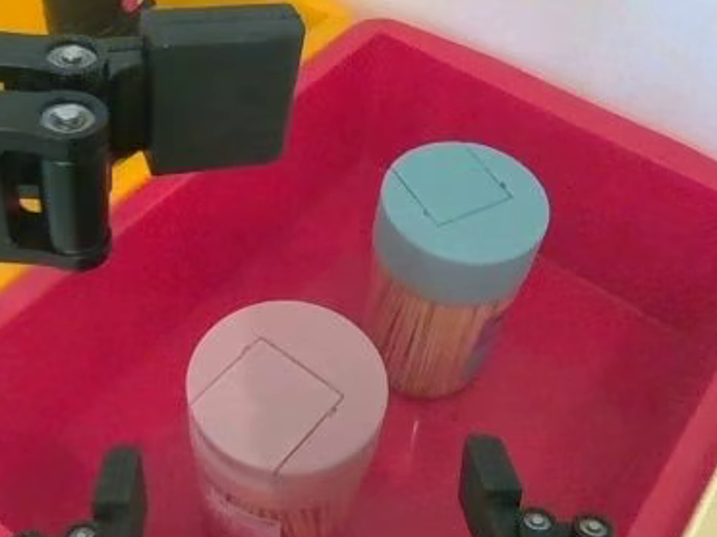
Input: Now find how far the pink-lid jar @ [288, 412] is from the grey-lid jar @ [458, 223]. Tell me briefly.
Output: roughly 7.9 centimetres
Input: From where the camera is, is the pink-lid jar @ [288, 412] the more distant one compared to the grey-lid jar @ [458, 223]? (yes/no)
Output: no
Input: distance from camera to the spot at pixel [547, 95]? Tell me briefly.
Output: Roughly 29.1 centimetres.
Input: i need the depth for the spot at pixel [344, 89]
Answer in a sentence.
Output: Its depth is about 30.3 centimetres.
